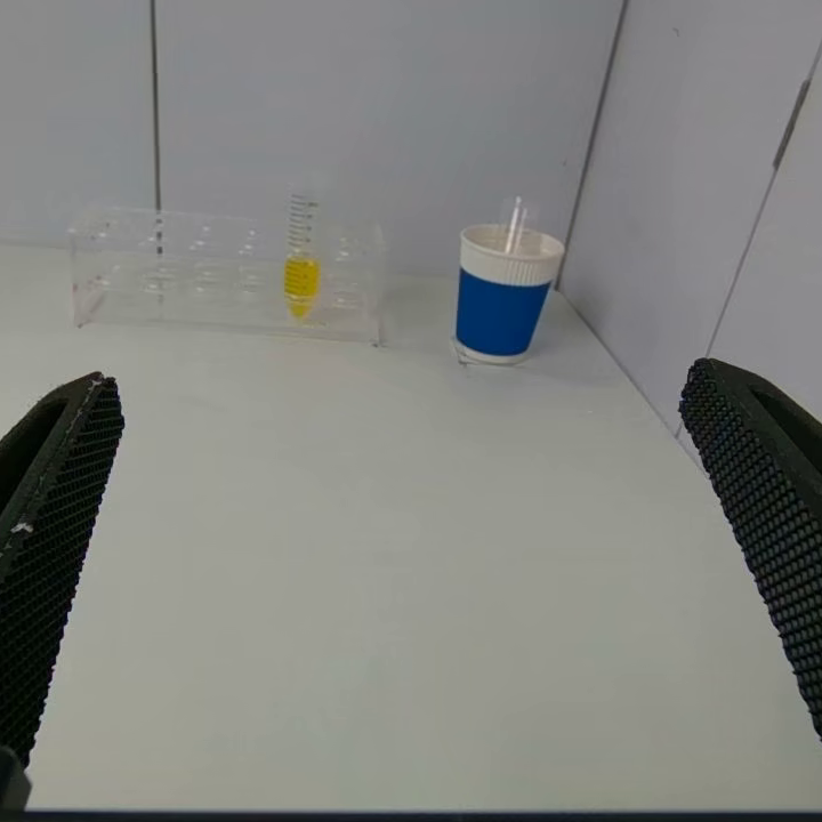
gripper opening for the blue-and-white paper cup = 6 centimetres
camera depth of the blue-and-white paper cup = 53 centimetres
